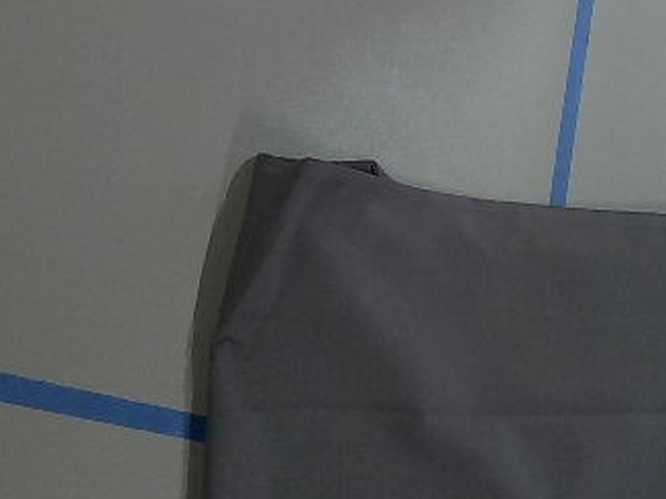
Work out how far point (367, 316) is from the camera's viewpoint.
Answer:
about 419 millimetres
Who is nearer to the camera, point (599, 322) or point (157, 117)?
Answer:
point (157, 117)
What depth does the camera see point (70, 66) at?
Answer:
about 379 millimetres
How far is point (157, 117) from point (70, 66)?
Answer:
about 39 millimetres
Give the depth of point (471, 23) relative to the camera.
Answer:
about 467 millimetres
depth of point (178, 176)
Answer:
about 392 millimetres
